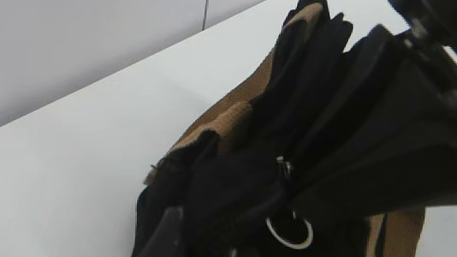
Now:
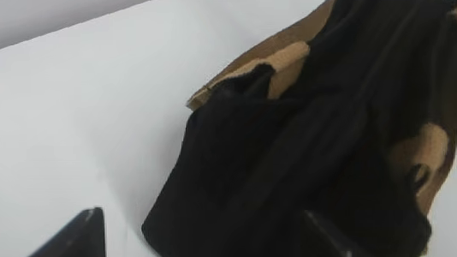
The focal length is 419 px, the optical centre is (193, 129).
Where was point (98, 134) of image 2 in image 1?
[52, 233]
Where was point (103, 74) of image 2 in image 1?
[52, 166]
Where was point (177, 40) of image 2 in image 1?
[126, 119]
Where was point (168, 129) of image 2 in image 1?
[128, 215]
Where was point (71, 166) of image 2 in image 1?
out of view
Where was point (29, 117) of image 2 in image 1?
out of view
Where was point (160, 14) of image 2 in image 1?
[105, 95]
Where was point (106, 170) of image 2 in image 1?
out of view
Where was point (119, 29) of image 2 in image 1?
[64, 117]
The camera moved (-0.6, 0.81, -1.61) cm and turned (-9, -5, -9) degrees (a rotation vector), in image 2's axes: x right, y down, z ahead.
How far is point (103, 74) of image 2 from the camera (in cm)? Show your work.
In image 1: (52, 166)
Lens distortion: small
With the camera's turn undone = (52, 166) rotated by (9, 5, 9) degrees = (92, 81)
Parallax in x = 92 - 103 = -11 px
Pixels from centre = 92 - 193 = -101 px
Depth = (focal length · move right - pixels from centre · move ahead) / parallax = (419 · (-0.6) - (-101) · (-1.61)) / (-11) = (-251.4 - 162.61) / (-11) = -414.01 / (-11) = 37.6 cm
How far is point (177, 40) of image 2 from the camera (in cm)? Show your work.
In image 1: (126, 119)
Lens distortion: small
With the camera's turn undone = (126, 119) rotated by (9, 5, 9) degrees = (170, 45)
Parallax in x = 170 - 177 = -7 px, too small to triangulate
Estimated depth ≈ 41.5 cm
